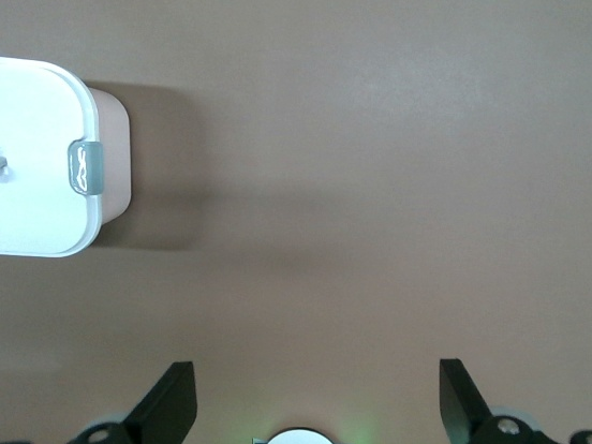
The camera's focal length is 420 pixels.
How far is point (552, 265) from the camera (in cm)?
67.4
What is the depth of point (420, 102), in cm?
62.4
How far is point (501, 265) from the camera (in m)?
0.675
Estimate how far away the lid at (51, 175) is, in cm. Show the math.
True span ≈ 23.4 cm
Endpoints: (51, 64), (51, 255)
Apparent span = 255 - 64 = 191 px
Distance from the camera = focal length × true span / apparent span = 420 × 23.4 / 191 = 51.5 cm
